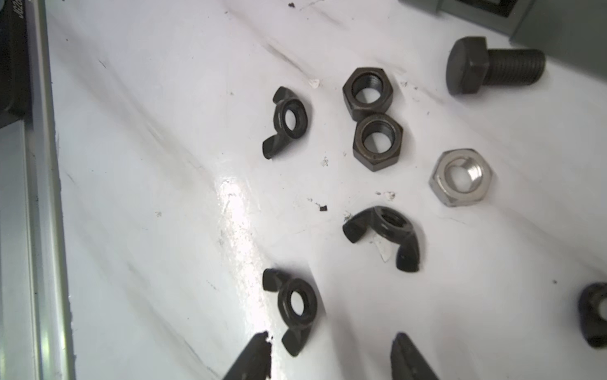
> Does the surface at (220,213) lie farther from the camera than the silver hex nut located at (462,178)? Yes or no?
Yes
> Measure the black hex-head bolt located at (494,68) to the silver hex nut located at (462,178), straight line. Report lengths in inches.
2.0 in
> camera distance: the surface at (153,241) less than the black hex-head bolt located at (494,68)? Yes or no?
No
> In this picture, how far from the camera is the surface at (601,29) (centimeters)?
10.0 cm
